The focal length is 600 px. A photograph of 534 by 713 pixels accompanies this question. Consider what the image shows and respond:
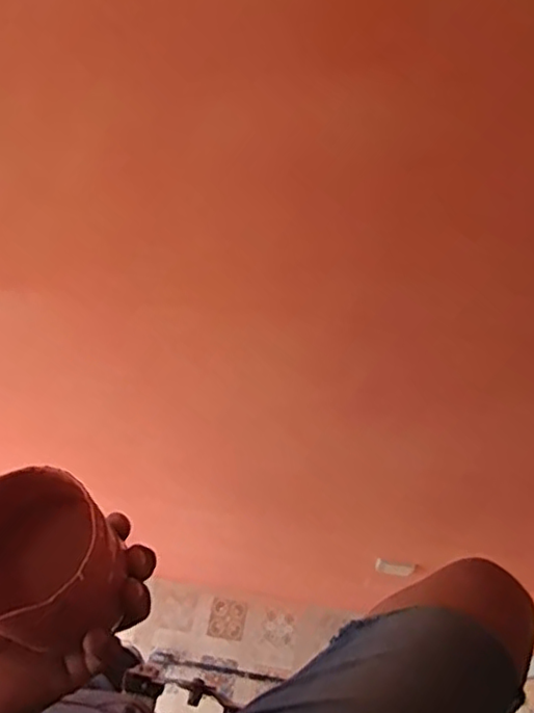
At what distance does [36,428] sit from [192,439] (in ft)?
0.882

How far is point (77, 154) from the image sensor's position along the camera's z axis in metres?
0.488

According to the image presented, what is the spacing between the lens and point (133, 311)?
0.647m

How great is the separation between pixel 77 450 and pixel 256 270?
1.949 ft

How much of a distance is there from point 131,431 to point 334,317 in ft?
1.797

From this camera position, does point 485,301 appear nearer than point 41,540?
No

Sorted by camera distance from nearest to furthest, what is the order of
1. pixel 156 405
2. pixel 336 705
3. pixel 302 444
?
1. pixel 336 705
2. pixel 156 405
3. pixel 302 444

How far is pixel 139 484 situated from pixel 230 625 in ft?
3.287

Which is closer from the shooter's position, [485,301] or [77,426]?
[485,301]

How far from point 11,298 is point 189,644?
5.123 feet

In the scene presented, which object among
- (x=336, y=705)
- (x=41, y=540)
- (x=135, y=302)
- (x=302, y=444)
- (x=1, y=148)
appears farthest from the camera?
(x=302, y=444)

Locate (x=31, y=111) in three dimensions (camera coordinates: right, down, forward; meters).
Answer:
(-0.179, -0.187, 0.454)

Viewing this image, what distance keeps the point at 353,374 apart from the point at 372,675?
0.307 metres

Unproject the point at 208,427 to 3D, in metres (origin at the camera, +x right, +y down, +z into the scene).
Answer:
(-0.102, 0.121, 1.070)

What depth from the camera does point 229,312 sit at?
2.073 feet

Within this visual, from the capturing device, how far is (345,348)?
2.199 ft

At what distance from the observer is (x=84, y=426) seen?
99.8 centimetres

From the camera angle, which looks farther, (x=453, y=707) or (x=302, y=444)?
(x=302, y=444)

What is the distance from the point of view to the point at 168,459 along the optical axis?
115.2cm

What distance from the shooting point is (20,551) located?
1.372ft

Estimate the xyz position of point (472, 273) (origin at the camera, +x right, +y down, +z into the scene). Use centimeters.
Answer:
(19.6, -8.0, 56.8)

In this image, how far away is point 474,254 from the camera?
55.5 centimetres

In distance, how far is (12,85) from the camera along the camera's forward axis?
0.438 meters
